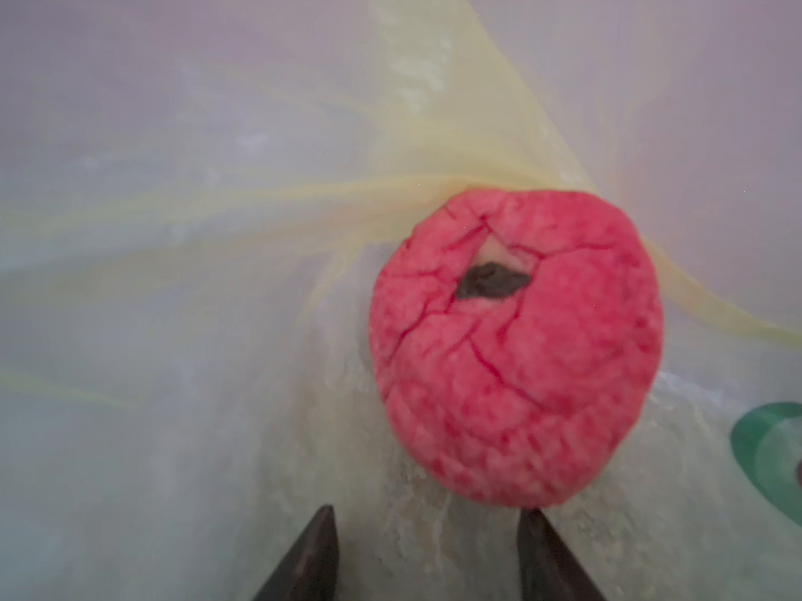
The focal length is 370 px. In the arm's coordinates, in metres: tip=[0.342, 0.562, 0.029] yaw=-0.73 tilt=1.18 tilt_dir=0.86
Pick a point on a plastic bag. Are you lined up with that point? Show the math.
Plastic bag: pixel (57, 325)
Where the gripper would land, going straight down: (422, 531)
Offset right in the picture ≈ -0.144 m
Offset up in the picture ≈ 0.071 m
Picture right, in the arm's axes = (cos(yaw), sin(yaw)) = (cos(-0.73), sin(-0.73)) = (0.745, -0.667)
Picture up, in the arm's axes = (-sin(yaw), cos(yaw)) = (0.667, 0.745)
Move = offset right × picture right + offset up × picture up = -0.144 × (0.745, -0.667) + 0.071 × (0.667, 0.745) = (-0.060, 0.149) m
Target = tip + move = (0.342, 0.562) + (-0.060, 0.149) = (0.282, 0.711) m
Length of the move = √((-0.060)² + 0.149²) = 0.161 m
Lined up (within 0.02 m)? 0.161 ≥ 0.02, so no
